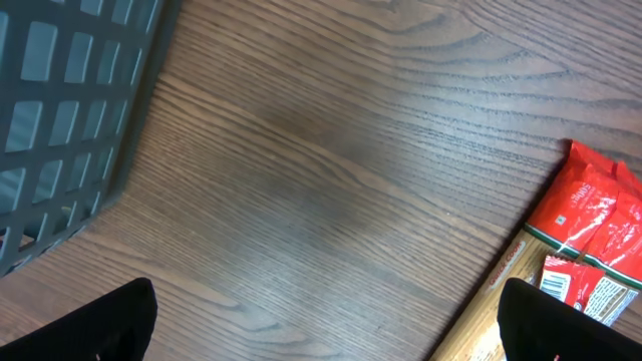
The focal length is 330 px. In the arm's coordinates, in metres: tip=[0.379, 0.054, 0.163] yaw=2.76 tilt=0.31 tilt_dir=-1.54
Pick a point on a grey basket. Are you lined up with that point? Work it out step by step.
Grey basket: pixel (83, 46)
Spot straight below the gripper: (348, 186)
Gap right in the picture ≈ -0.133 m
Gap up in the picture ≈ 0.088 m
Picture right, in the arm's axes = (cos(yaw), sin(yaw)) = (cos(2.76), sin(2.76)) = (-0.928, 0.372)
Picture up, in the arm's axes = (-sin(yaw), cos(yaw)) = (-0.372, -0.928)
Move = gap right × picture right + gap up × picture up = -0.133 × (-0.928, 0.372) + 0.088 × (-0.372, -0.928) = (0.091, -0.131) m
Target = tip + move = (0.379, 0.054) + (0.091, -0.131) = (0.470, -0.077) m
Distance to move = √(0.091² + (-0.131)²) = 0.160 m
Lined up (within 0.02 m)? 0.160 ≥ 0.02, so no
